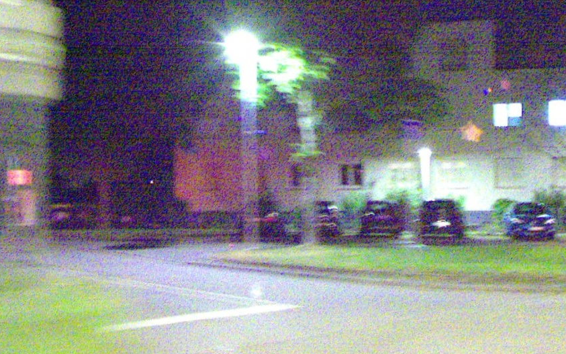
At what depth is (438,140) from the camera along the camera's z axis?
37.3m

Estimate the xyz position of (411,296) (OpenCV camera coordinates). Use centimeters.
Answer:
(221, 200, 1176)

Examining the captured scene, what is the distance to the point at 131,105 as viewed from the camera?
93.8ft

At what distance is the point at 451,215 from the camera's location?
27.0m

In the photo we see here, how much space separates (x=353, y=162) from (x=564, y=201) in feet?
35.8

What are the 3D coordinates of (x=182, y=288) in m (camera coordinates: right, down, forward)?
(-2.02, 2.15, 13.16)

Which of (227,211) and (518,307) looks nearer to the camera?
(518,307)

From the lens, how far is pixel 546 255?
14.8 metres

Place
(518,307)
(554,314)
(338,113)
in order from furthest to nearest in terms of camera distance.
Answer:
(338,113)
(518,307)
(554,314)

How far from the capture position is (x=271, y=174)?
3881 cm

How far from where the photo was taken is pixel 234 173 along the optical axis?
39.2m

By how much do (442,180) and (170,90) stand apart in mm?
15623

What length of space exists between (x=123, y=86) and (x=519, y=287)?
67.4 ft

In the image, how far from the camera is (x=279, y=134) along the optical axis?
127ft

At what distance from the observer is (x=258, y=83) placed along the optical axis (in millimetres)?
20870

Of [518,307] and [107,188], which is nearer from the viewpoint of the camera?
[518,307]

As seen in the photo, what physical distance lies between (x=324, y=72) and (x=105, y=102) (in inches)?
591

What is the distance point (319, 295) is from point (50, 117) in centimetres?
2171

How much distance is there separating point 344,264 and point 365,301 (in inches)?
165

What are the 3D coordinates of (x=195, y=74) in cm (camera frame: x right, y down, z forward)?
(-438, -486, 3273)

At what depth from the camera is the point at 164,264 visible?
1816 centimetres

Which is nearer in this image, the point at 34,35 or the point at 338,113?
the point at 34,35

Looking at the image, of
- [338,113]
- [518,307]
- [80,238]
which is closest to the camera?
[518,307]
